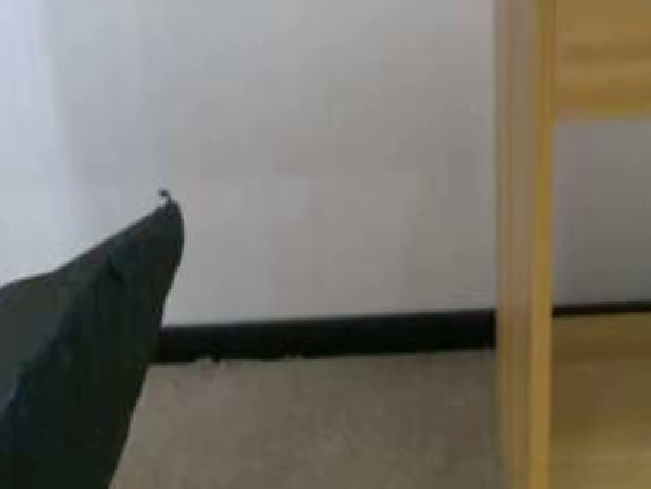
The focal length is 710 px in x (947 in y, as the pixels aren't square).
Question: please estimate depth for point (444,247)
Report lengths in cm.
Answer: Depth: 104.8 centimetres.

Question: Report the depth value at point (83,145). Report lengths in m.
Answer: The depth is 1.090 metres.

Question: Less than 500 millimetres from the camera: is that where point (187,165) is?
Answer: No

